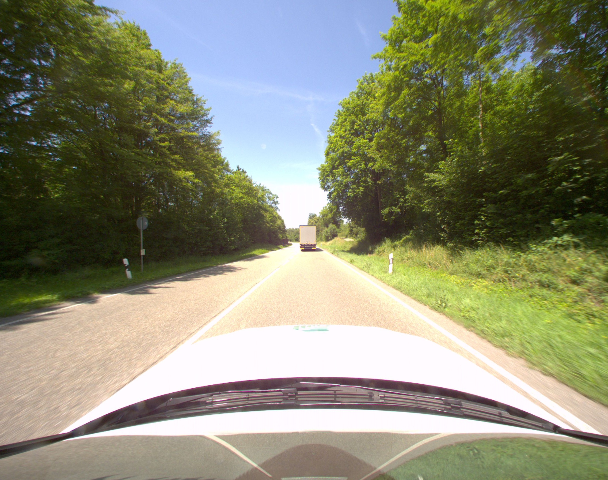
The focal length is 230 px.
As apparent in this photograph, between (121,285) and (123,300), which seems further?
(121,285)

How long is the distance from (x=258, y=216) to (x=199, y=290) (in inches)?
1511

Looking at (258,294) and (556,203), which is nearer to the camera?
(258,294)

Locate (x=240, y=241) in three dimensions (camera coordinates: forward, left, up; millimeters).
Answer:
(34408, 10240, -457)

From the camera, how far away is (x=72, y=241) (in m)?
10.8

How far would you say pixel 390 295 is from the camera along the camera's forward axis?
249 inches

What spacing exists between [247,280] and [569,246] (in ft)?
33.3

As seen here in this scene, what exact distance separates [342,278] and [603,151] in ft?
28.1

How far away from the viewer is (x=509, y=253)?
742 centimetres

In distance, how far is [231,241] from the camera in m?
30.3

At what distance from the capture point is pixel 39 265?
9.61 m

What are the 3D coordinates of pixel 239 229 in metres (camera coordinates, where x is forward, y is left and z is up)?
(33.92, 10.32, 1.31)

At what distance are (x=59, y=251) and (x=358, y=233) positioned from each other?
4024cm

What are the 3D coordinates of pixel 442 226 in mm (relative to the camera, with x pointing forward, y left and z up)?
(11638, -6874, 592)

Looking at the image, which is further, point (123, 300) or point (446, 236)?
point (446, 236)

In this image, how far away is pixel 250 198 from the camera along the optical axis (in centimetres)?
4022

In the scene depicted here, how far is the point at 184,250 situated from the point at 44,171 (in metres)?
12.3

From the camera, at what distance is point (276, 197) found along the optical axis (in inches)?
2376

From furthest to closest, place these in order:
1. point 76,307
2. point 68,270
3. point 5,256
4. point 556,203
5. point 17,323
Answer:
point 68,270
point 5,256
point 556,203
point 76,307
point 17,323

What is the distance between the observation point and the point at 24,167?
316 inches

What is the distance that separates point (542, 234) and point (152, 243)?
68.2 ft

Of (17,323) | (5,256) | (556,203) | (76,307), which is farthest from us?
(5,256)

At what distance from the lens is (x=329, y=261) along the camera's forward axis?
695 inches
